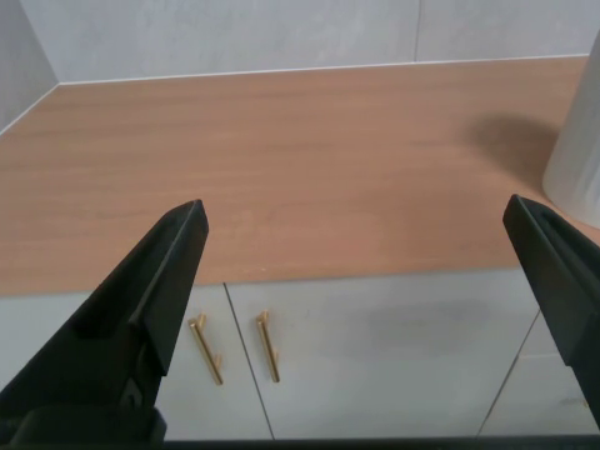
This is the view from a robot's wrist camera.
Give the depth of the spot at x=384, y=186 relative to the camera. A rough figure will do.

That's 51 centimetres.

What's the range from the camera to the spot at x=248, y=235? A rough figure will do.

46 centimetres from the camera.

Which is more close to camera, the spot at x=143, y=190 or the spot at x=263, y=338?

It's the spot at x=263, y=338.

The spot at x=248, y=235 from the spot at x=384, y=186, distance? A rough figure will do.

It comes to 18 centimetres.

For the log: distance between the spot at x=329, y=298 and the spot at x=103, y=88? A rough figure will do.

The distance is about 69 centimetres.

Which would the camera see as farther away: the spot at x=329, y=298 or the spot at x=103, y=88?

The spot at x=103, y=88 is the farther one.

Let me check the distance from the spot at x=143, y=190 to the spot at x=493, y=68. A rough figure will do.

approx 70 centimetres

Report the depth value at the spot at x=493, y=68. A rough figure will do.

I'd say 79 centimetres.

